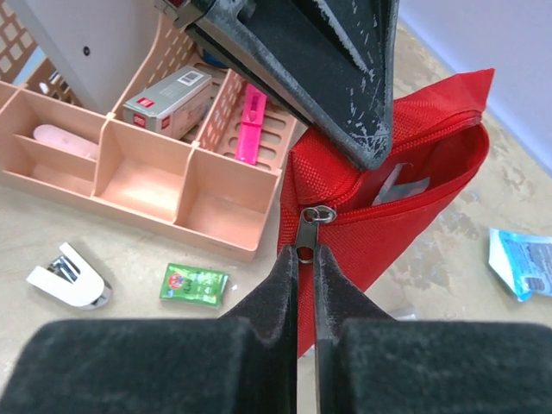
Ranking the point at (x=460, y=30) and the point at (x=443, y=291) by depth, the farther comes out as the point at (x=460, y=30).
Depth-wise, of the point at (x=354, y=127) and the point at (x=55, y=220), the nearer is the point at (x=354, y=127).
How much farther the point at (x=197, y=240) is than the point at (x=220, y=41) from the camera: 10.9 in.
